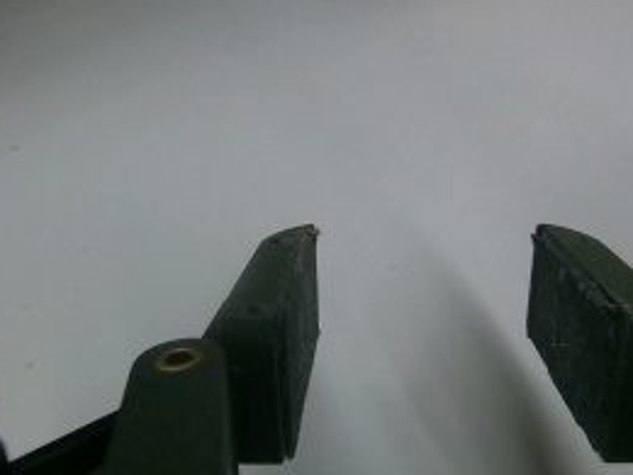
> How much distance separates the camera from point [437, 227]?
approximately 14.7 centimeters
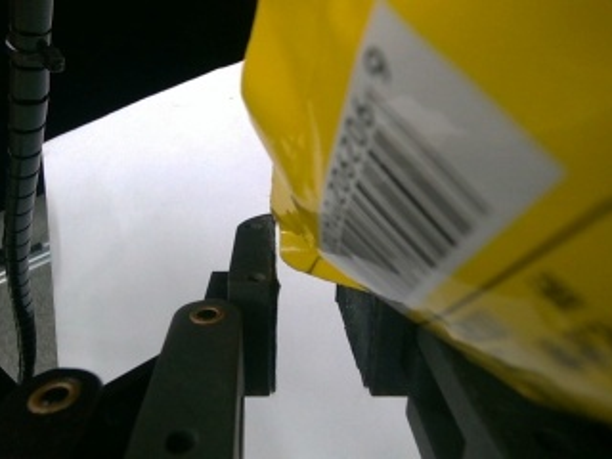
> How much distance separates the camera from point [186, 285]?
approximately 25.5 centimeters
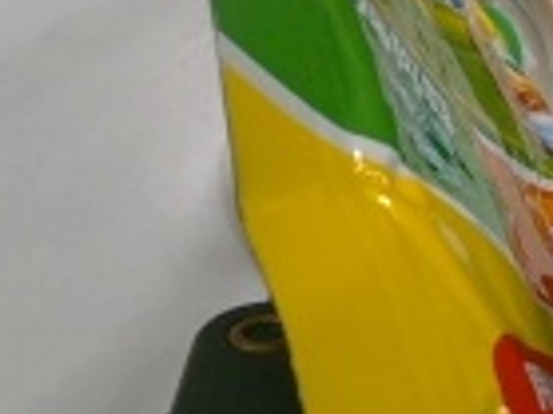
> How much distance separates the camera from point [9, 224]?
approximately 25.5 centimeters
